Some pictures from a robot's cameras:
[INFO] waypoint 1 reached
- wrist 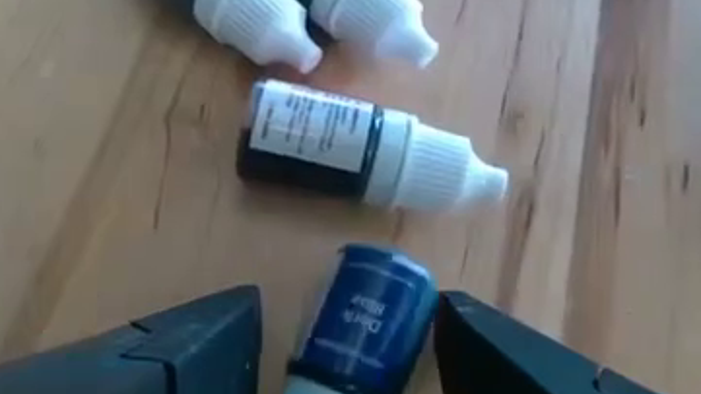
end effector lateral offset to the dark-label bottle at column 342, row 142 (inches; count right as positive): -0.1
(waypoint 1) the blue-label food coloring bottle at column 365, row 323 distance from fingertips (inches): 0.6
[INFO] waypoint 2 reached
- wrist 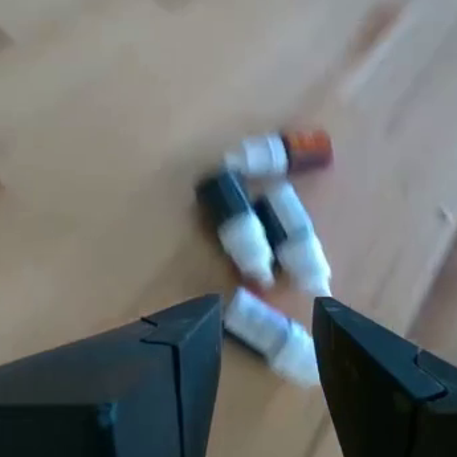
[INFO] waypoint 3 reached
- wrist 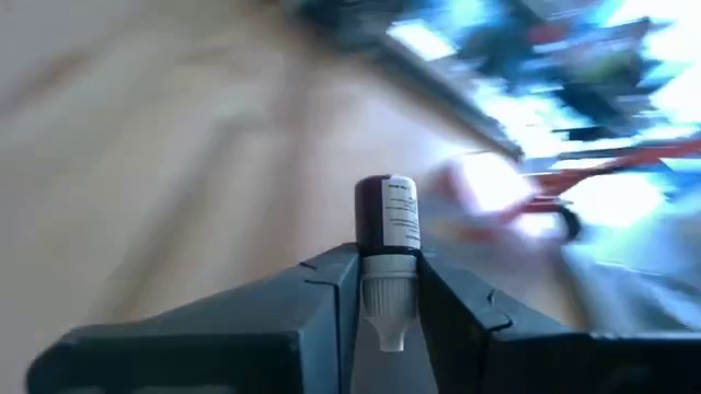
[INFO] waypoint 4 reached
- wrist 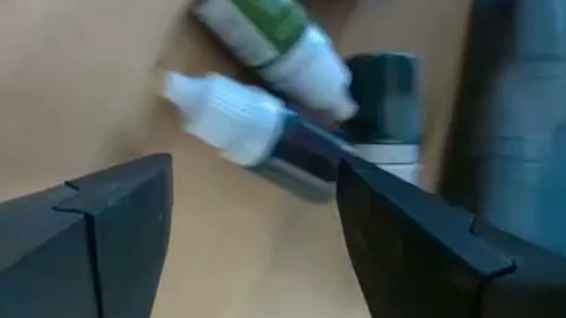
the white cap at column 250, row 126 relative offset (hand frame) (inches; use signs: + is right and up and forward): (-0.1, 0.4, 0.1)
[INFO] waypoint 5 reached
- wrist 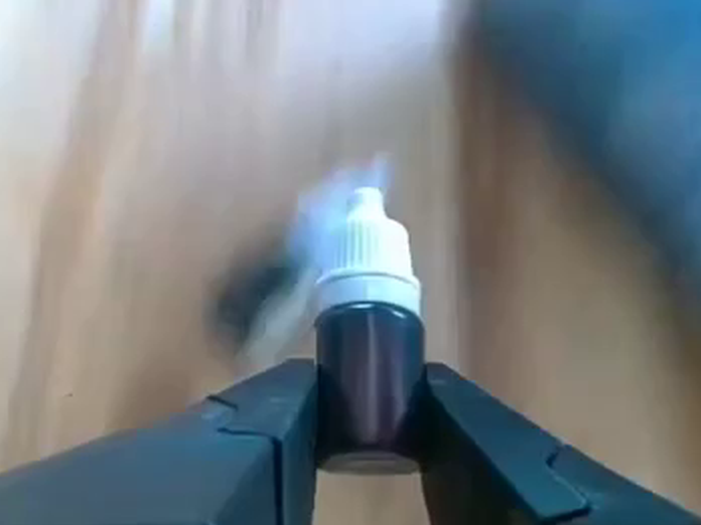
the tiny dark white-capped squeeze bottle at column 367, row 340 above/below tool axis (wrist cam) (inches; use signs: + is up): 0.5
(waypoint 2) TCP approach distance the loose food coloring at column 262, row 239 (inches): 2.2
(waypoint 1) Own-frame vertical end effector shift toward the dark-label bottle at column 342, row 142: up
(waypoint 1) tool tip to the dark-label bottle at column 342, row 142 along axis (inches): 0.3
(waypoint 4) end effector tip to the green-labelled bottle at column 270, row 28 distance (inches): 1.3
